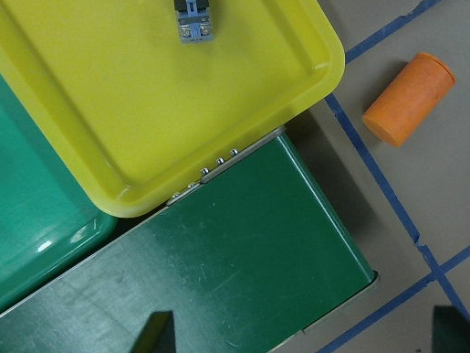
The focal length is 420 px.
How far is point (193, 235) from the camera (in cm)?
34.4
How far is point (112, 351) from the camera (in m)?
0.346
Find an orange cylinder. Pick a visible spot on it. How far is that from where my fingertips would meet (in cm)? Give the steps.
Where the fingertips would meet: at (300, 317), depth ≈ 16.0 cm
Orange cylinder: at (424, 81), depth ≈ 38.4 cm
Ahead = object depth − fingertip depth = 38.4 − 16.0 = 22.4 cm
Right of the fingertips ≈ 12.9 cm
Down from the fingertips ≈ -13.2 cm
Straight-line distance = √(ahead² + right² + down²) = √(22.4² + 12.9² + (-13.2)²) = 29.0 cm
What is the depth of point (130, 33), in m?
0.391
